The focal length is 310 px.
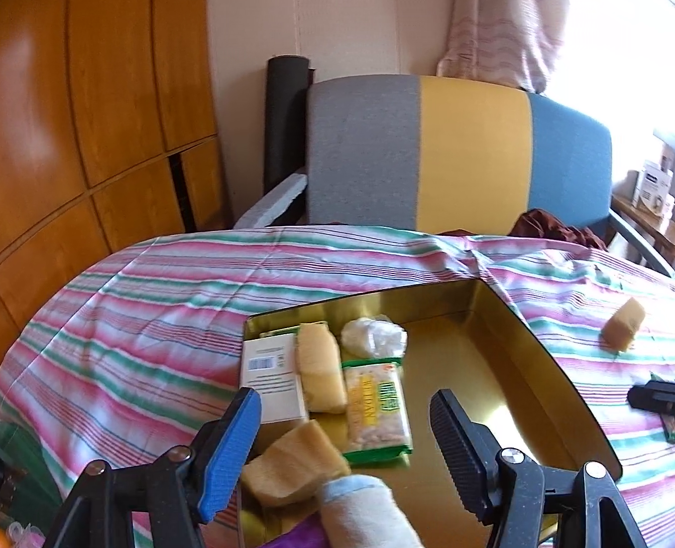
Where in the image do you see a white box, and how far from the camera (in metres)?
(270,375), 0.243 metres

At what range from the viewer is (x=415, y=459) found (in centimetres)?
21.8

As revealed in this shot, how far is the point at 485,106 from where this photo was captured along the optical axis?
32.46 inches

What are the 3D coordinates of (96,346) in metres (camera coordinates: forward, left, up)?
(0.349, 0.362, -0.094)

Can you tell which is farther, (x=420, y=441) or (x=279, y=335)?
(x=279, y=335)

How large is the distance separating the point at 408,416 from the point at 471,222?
86.2cm

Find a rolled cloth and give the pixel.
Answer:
[371, 530]

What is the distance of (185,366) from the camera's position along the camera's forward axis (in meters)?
0.323

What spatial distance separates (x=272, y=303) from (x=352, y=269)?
132mm

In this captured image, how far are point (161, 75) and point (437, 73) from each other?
1.018 meters

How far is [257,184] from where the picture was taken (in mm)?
1398

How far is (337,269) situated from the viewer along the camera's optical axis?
0.474 m

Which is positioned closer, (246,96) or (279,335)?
(279,335)

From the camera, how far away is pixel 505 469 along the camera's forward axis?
0.060 metres

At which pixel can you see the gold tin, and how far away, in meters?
[532,343], 0.256 meters

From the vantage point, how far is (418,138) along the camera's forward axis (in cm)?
91.0

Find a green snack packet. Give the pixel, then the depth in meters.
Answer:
(379, 414), 0.235 meters

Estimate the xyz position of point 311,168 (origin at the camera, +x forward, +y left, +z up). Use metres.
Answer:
(1.030, 0.092, 0.368)

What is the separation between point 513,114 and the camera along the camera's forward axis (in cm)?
80.6

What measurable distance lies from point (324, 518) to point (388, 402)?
11.9 cm

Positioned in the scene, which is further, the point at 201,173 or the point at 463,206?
the point at 201,173
